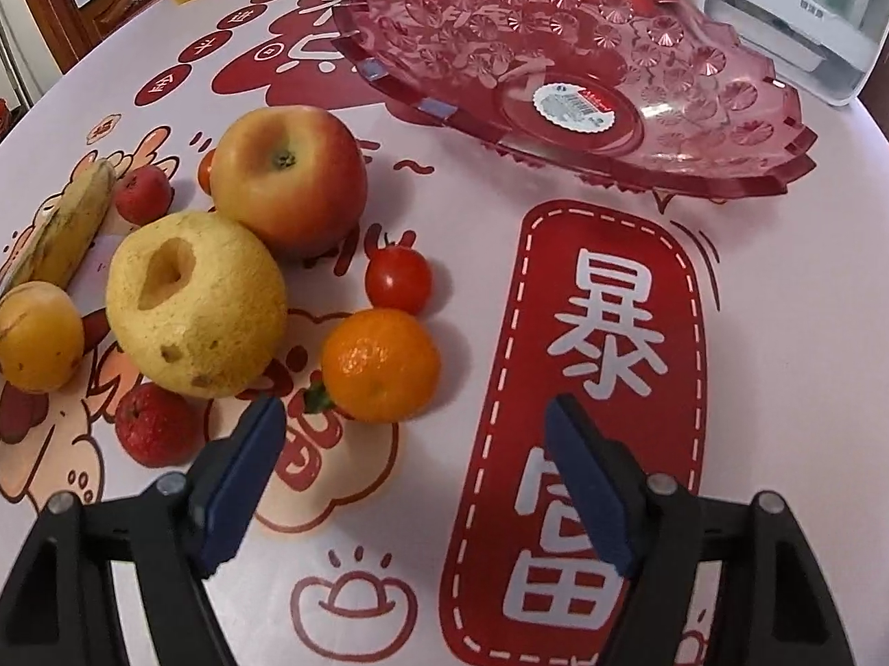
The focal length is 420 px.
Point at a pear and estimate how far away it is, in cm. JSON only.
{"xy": [197, 305], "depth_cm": 11.6}
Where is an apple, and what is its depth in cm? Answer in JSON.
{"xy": [287, 177], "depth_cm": 15.1}
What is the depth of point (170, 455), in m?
0.130
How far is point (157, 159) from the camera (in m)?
0.240
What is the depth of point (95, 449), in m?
0.143
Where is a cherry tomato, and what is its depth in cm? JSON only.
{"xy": [398, 279], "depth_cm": 15.6}
